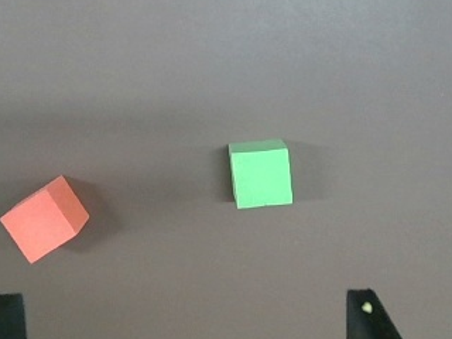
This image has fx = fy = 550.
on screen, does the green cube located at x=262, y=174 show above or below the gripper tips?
above
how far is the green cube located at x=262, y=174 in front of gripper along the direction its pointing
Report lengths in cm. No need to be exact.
40
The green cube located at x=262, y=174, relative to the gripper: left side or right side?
right
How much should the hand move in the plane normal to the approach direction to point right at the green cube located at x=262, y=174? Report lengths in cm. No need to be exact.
right 5; down 6
